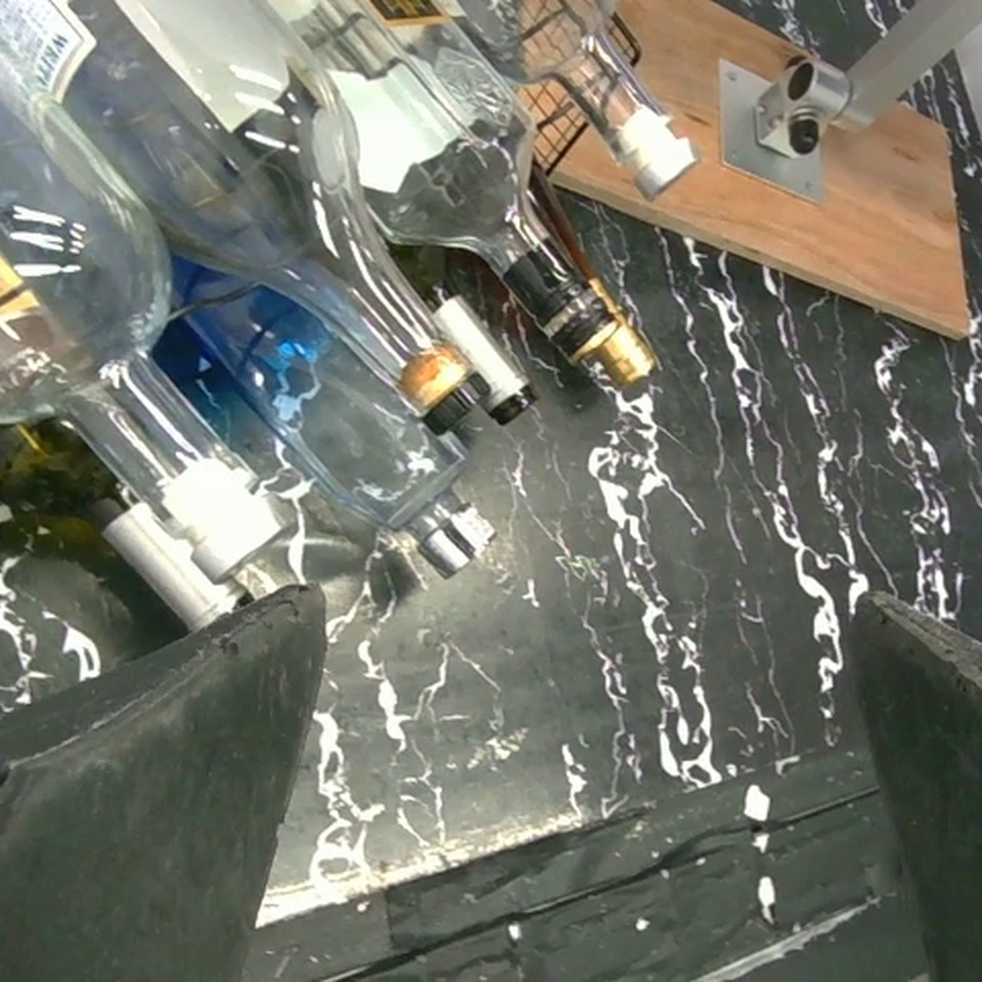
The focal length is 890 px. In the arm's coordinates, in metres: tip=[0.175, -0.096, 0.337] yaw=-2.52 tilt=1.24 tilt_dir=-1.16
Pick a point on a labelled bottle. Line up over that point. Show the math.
Labelled bottle: at (248, 352)
Going straight down, the gripper lands at: (235, 714)
Error right in the image ≈ -0.024 m
Error up in the image ≈ 0.151 m
Image right, in the arm's axes = (cos(yaw), sin(yaw)) = (cos(-2.52), sin(-2.52)) = (-0.813, -0.582)
Image up, in the arm's axes = (-sin(yaw), cos(yaw)) = (0.582, -0.813)
Move = error right * image right + error up * image up = -0.024 * (-0.813, -0.582) + 0.151 * (0.582, -0.813) = (0.107, -0.109) m
New position = tip + move = (0.175, -0.096) + (0.107, -0.109) = (0.282, -0.205) m
Distance to move = sqrt(0.107^2 + (-0.109)^2) = 0.153 m
Lined up before moving (within 0.02 m)? 0.153 >= 0.02, so no
